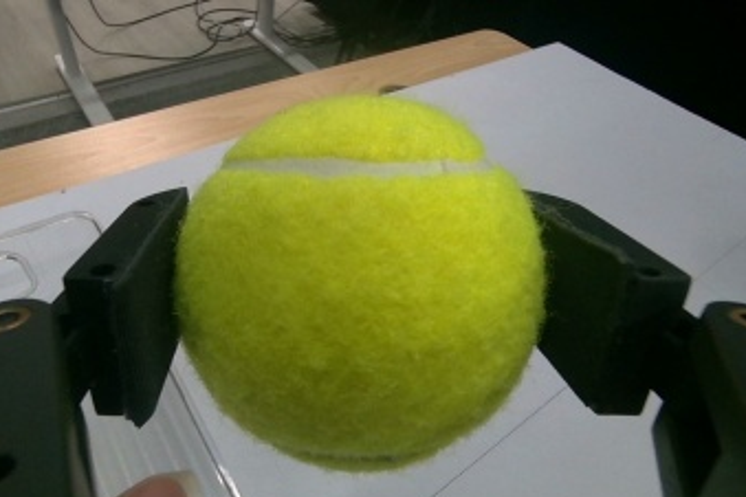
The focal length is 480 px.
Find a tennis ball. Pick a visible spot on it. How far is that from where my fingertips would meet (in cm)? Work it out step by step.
Where the fingertips would meet: pixel (339, 243), depth ≈ 10.8 cm
Tennis ball: pixel (361, 273), depth ≈ 7.3 cm
Forward = object depth - fingertip depth = 7.3 - 10.8 = -3.5 cm
Right of the fingertips ≈ 0.2 cm
Down from the fingertips ≈ 0.6 cm
Straight-line distance = √(forward² + right² + down²) = √((-3.5)² + 0.2² + 0.6²) = 3.6 cm
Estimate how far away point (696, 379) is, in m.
0.069
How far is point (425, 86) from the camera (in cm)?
49.5
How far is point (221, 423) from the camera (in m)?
0.239
